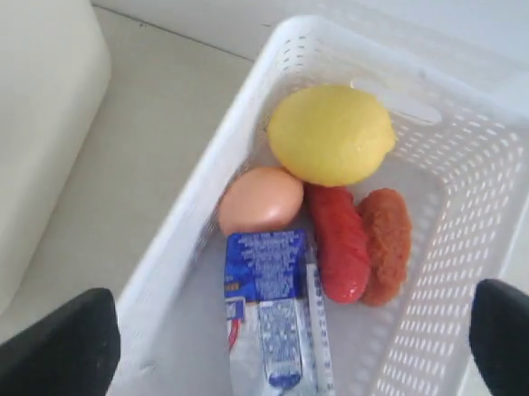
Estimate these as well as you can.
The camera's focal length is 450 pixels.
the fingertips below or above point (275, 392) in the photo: Above.
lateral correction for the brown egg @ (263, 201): Left.
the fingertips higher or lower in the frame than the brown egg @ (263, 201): Lower.
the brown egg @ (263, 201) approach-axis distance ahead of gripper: 5.1 in.
